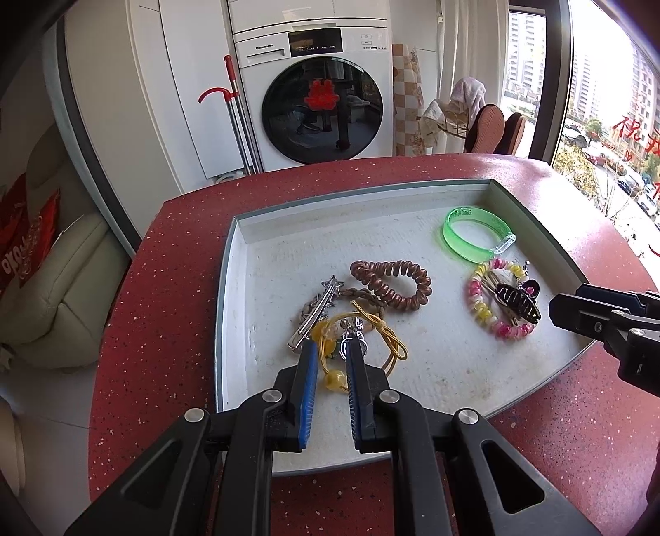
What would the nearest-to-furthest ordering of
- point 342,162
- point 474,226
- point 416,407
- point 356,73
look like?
point 416,407, point 474,226, point 342,162, point 356,73

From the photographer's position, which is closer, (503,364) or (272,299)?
(503,364)

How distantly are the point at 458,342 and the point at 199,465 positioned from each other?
16.7 centimetres

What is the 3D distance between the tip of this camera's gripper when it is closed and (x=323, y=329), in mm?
28

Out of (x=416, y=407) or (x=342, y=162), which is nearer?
(x=416, y=407)

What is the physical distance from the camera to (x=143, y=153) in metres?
0.568

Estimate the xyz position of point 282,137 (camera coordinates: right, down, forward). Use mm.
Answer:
(-212, -603, 929)

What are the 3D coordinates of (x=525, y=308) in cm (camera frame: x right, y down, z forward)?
(14.1, 1.9, 14.7)

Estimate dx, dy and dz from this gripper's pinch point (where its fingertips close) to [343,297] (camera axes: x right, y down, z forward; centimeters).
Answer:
(0.8, -2.3, 6.0)

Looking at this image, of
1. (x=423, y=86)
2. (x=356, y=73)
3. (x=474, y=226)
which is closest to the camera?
(x=474, y=226)

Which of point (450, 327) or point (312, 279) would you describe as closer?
point (450, 327)

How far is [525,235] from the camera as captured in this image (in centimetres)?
21.0

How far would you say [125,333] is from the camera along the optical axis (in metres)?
0.193

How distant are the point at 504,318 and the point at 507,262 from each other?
0.170 feet

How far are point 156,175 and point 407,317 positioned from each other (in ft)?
2.869

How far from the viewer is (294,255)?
23.0 cm

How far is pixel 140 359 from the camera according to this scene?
0.574 feet

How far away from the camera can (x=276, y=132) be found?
2.966 ft

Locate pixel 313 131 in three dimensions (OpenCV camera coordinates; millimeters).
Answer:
(-82, -627, 928)

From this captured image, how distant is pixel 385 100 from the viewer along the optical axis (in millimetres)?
881

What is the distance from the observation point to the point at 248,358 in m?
0.169

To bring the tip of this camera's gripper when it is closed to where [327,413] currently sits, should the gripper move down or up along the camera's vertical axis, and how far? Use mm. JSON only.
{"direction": "down", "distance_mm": 46}

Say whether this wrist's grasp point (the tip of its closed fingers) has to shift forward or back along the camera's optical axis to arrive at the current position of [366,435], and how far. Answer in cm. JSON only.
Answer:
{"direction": "back", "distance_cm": 6.6}

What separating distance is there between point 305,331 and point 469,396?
11.9cm

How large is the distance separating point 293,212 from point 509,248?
0.220m

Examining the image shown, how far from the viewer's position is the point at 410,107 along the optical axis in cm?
94.6

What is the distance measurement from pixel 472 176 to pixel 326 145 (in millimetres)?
834
